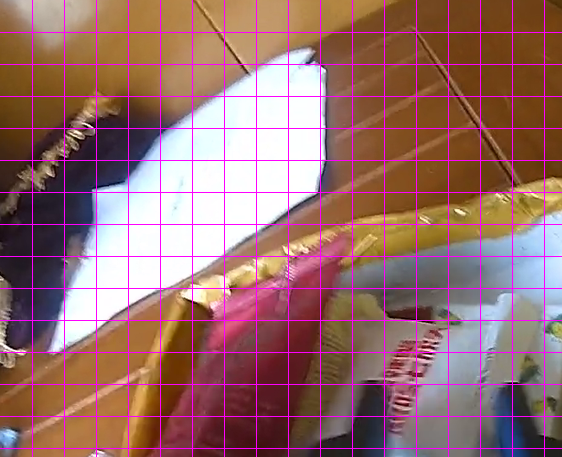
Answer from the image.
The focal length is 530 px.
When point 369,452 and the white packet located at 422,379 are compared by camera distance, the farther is the white packet located at 422,379.
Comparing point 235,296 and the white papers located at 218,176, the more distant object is the white papers located at 218,176.
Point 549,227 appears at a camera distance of 18 centimeters.
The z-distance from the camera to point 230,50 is 58 centimeters.
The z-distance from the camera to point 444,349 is 15 centimeters.
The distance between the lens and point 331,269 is 18 centimeters.
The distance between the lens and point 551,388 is 13 centimeters.
